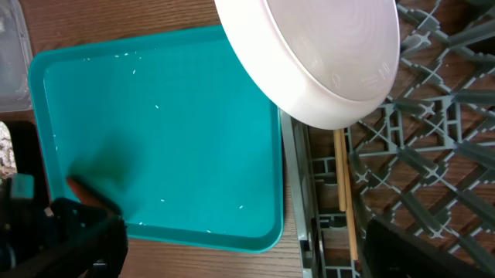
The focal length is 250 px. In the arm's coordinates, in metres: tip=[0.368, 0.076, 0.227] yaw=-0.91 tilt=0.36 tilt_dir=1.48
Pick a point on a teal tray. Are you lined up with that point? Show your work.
Teal tray: pixel (157, 116)
Where the gripper would land: (285, 150)
Error right in the picture: about -0.198 m
Error up in the picture: about 0.014 m
Picture right, in the arm's axes = (cos(yaw), sin(yaw)) = (cos(-0.91), sin(-0.91)) = (0.614, -0.790)
Picture up, in the arm's axes = (-sin(yaw), cos(yaw)) = (0.790, 0.614)
Move = error right * picture right + error up * picture up = -0.198 * (0.614, -0.790) + 0.014 * (0.790, 0.614) = (-0.111, 0.165) m
New position = tip + move = (0.368, 0.076) + (-0.111, 0.165) = (0.257, 0.241) m
Length of the move = sqrt((-0.111)^2 + 0.165^2) = 0.199 m
Lined up (within 0.02 m)? 0.199 >= 0.02, so no
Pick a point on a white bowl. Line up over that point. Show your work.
White bowl: pixel (315, 46)
Where the gripper would land: (285, 150)
Error right in the picture: about 0.021 m
Error up in the picture: about 0.077 m
Picture right, in the arm's axes = (cos(yaw), sin(yaw)) = (cos(-0.91), sin(-0.91)) = (0.614, -0.790)
Picture up, in the arm's axes = (-sin(yaw), cos(yaw)) = (0.790, 0.614)
Move = error right * picture right + error up * picture up = 0.021 * (0.614, -0.790) + 0.077 * (0.790, 0.614) = (0.074, 0.031) m
New position = tip + move = (0.368, 0.076) + (0.074, 0.031) = (0.442, 0.107) m
Length of the move = sqrt(0.074^2 + 0.031^2) = 0.080 m
Lined up already (within 0.02 m)? 0.080 >= 0.02, so no
